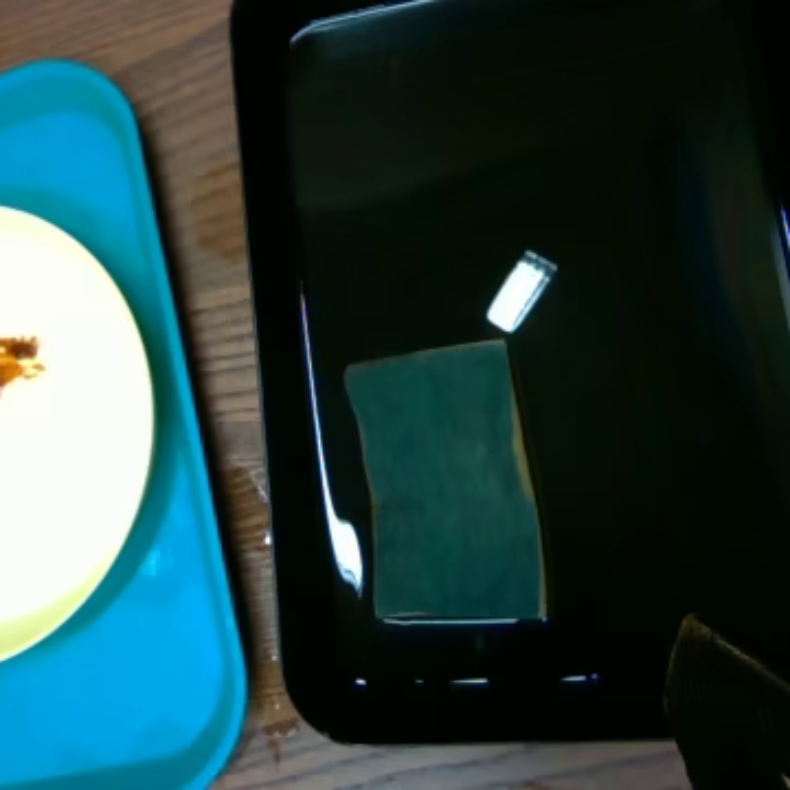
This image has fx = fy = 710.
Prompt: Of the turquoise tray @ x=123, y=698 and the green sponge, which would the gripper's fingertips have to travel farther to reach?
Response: The turquoise tray

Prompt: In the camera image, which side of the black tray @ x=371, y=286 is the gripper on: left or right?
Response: Left

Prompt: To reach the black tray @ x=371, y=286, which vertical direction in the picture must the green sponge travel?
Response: Up

